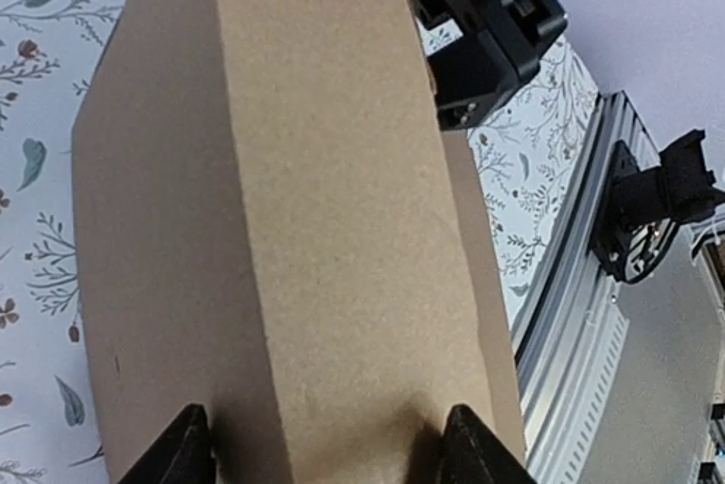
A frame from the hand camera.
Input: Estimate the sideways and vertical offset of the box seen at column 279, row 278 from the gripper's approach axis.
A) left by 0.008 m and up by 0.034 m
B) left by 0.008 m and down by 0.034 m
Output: A) left by 0.008 m and up by 0.034 m
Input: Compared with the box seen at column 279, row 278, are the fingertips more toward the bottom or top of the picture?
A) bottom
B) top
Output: A) bottom
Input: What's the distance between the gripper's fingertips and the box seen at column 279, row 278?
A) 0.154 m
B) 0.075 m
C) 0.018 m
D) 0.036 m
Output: D) 0.036 m
